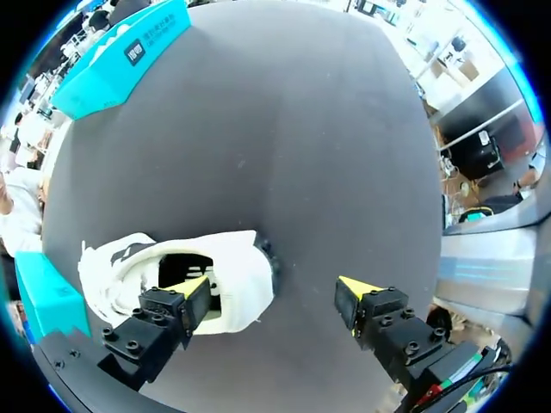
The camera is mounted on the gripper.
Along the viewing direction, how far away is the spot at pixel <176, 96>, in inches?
9.2
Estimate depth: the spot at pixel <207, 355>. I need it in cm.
17.8
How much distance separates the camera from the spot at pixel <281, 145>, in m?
0.225
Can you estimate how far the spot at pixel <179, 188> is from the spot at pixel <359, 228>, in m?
0.235
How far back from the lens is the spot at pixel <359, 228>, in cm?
21.2
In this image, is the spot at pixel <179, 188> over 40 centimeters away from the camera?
nope
